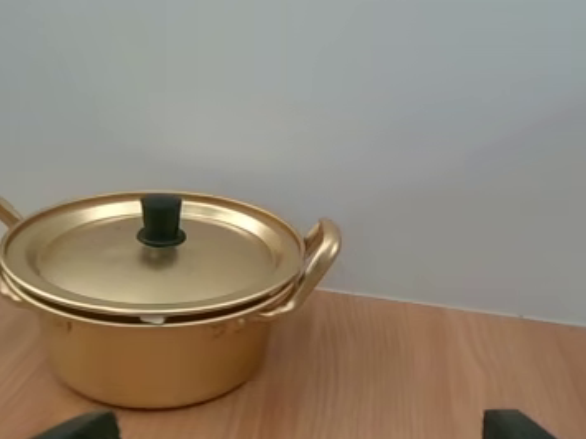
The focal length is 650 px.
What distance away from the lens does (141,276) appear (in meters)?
0.36

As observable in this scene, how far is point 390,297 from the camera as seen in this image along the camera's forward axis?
50.5cm

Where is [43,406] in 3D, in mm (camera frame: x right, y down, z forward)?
(-136, 104, 363)

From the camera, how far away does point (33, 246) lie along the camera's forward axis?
0.39 metres

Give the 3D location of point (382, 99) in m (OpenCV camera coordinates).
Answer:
(0.063, -0.083, 0.451)

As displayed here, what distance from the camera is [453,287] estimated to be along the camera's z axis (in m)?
0.49

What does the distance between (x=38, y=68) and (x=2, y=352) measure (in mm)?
203

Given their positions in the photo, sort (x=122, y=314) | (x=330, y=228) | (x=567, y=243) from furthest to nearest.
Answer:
(x=567, y=243)
(x=330, y=228)
(x=122, y=314)

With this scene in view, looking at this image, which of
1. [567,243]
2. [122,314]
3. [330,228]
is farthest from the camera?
[567,243]

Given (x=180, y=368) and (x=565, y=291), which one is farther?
(x=565, y=291)

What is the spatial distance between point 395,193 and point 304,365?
14.6 cm

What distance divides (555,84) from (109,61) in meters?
0.31

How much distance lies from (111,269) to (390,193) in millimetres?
209

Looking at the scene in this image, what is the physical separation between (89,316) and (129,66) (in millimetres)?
210

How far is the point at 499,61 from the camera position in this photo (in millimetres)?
427

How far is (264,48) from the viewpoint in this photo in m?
0.45

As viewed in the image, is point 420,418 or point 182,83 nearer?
point 420,418

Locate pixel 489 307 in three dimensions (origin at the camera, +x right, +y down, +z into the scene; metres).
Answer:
(0.156, 0.070, 0.494)

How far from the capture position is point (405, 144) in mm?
459

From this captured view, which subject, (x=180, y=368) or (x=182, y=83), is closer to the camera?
(x=180, y=368)

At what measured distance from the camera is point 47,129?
0.50 m

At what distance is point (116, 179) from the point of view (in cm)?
51.0

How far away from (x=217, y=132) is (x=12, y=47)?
15.2 centimetres
